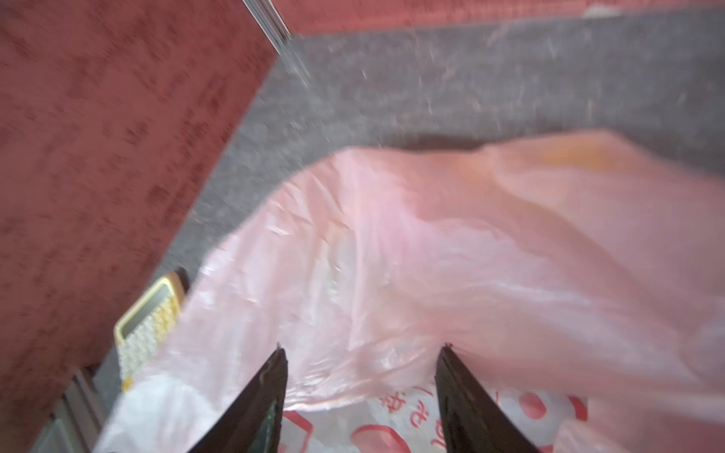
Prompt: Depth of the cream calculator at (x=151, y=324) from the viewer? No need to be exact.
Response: That's 38cm.

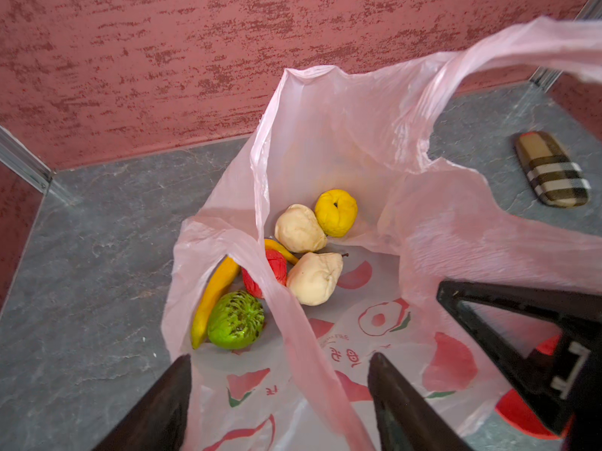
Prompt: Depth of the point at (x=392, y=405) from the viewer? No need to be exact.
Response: That's 8cm.

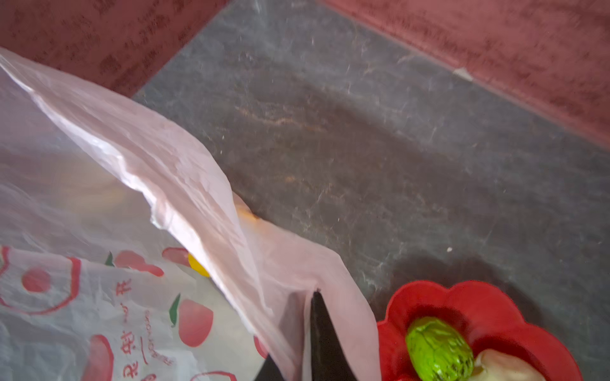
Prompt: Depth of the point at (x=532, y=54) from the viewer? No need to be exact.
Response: That's 34cm.

